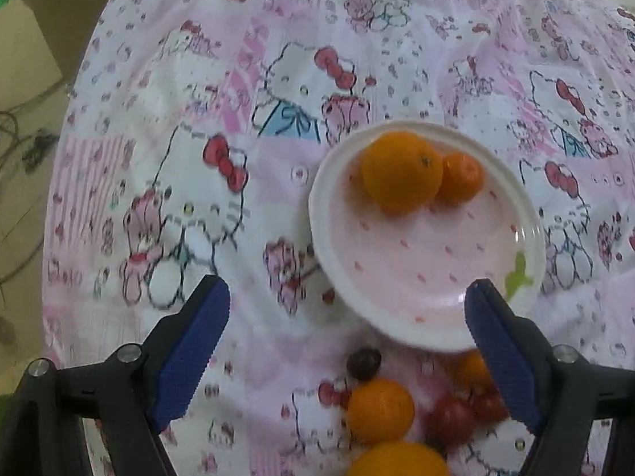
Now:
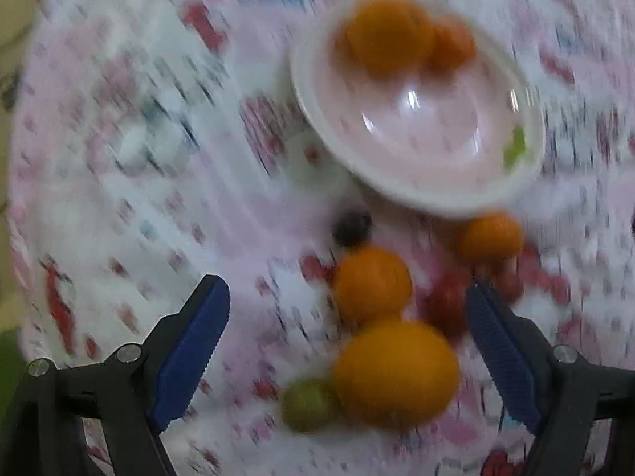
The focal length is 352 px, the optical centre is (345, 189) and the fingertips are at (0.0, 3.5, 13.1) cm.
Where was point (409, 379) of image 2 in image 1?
out of view
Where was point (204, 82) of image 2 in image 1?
[226, 224]
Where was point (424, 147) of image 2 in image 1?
[431, 284]
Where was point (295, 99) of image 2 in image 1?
[312, 241]
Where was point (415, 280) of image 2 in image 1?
[418, 405]
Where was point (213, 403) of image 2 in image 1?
out of view
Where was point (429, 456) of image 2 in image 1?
out of view
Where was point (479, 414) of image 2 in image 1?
out of view
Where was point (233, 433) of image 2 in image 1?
out of view
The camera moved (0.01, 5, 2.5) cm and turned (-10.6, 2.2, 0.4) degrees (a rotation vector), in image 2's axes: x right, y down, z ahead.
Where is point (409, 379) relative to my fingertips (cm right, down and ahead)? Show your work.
Same point in image 1: out of view, so can't triangulate
Depth ≈ 13.5 cm
Right of the camera ≈ 2.8 cm
Down from the camera ≈ 8.3 cm
Offset = (right, down, depth) - fingertips = (2.8, 8.3, 13.5) - (0.0, 3.5, 13.1) = (2.8, 4.8, 0.4) cm
If I closed now, would that point be between the fingertips? no
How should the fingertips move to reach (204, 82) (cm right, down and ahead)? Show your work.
Same point in image 1: (226, 224)
Lens distortion: too large to triangulate
Depth ≈ 19.9 cm
Right of the camera ≈ -8.7 cm
Down from the camera ≈ -6.6 cm
Offset = (right, down, depth) - fingertips = (-8.7, -6.6, 19.9) - (0.0, 3.5, 13.1) = (-8.7, -10.1, 6.8) cm
If I closed now, would that point be between the fingertips? no
